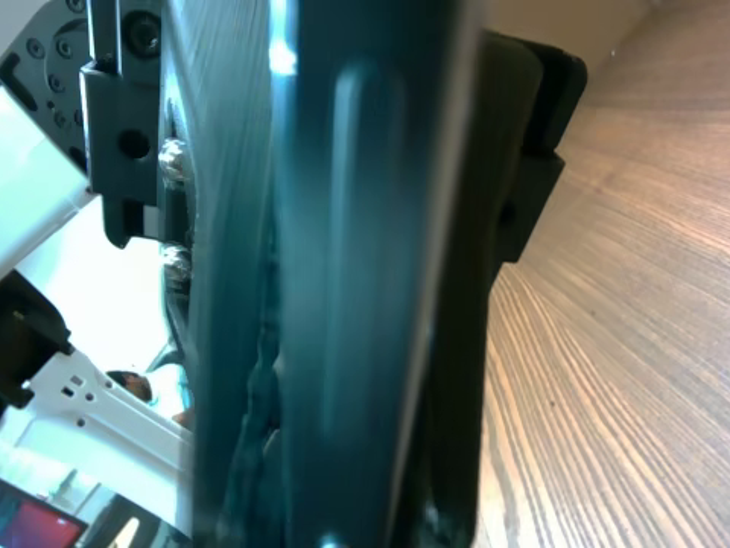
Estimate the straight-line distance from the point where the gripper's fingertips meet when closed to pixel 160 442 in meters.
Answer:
0.321

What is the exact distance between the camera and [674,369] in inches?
14.41

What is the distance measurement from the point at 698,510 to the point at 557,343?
0.638ft

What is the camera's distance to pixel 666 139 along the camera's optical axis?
52.9 cm

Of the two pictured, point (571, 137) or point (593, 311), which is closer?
point (593, 311)

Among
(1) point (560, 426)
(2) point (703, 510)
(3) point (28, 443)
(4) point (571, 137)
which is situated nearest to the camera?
(2) point (703, 510)

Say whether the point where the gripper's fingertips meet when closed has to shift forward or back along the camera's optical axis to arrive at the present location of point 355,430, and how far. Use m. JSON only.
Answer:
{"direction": "back", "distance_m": 0.036}

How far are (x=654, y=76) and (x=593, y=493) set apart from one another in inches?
20.00

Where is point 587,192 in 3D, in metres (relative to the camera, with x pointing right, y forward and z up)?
(0.255, 0.589, 0.094)

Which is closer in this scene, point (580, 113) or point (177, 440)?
point (177, 440)

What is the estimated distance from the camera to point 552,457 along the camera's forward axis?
40.5 centimetres

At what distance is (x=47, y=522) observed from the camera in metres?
1.409

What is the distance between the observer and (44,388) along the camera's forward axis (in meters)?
0.321

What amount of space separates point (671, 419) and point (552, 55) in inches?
12.85

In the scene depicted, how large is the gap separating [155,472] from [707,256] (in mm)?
451

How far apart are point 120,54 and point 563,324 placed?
467 millimetres

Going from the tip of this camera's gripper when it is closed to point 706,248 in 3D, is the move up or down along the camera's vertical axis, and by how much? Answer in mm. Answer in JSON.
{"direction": "up", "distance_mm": 54}

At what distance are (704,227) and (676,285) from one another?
56mm

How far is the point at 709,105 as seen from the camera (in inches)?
19.97

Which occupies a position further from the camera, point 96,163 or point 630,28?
point 630,28

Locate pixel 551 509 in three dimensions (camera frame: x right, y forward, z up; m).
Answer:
(0.137, 0.377, -0.174)

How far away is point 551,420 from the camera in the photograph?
0.429 metres

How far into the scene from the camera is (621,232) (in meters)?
0.502

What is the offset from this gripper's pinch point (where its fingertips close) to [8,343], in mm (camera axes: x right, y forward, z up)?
(-236, 222, -13)

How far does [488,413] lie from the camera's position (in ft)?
1.646

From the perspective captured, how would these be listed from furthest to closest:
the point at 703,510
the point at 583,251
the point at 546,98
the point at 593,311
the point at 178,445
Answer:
the point at 583,251
the point at 593,311
the point at 178,445
the point at 703,510
the point at 546,98

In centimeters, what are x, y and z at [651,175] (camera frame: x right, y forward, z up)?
(28.5, 51.4, 9.8)
